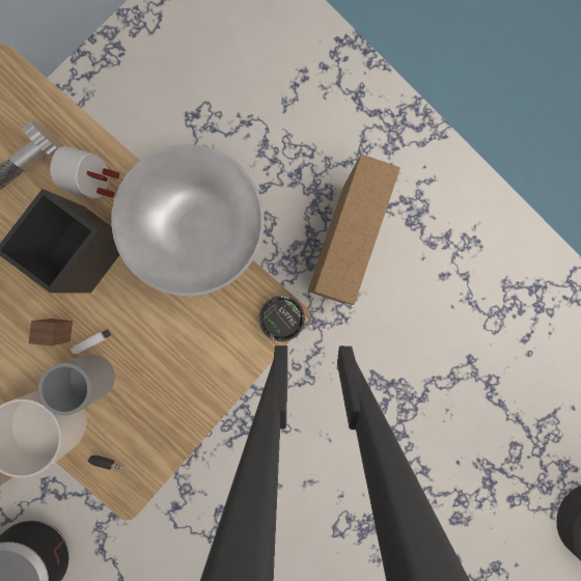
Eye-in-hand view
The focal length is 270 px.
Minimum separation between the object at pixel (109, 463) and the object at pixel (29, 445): 2 centimeters
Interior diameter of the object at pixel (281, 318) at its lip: 5 centimeters
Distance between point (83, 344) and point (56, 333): 3 centimeters
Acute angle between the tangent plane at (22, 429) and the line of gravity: 90°
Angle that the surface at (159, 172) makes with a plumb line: 25°
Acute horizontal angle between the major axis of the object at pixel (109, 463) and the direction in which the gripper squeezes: 16°
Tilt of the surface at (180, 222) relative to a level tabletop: 4°
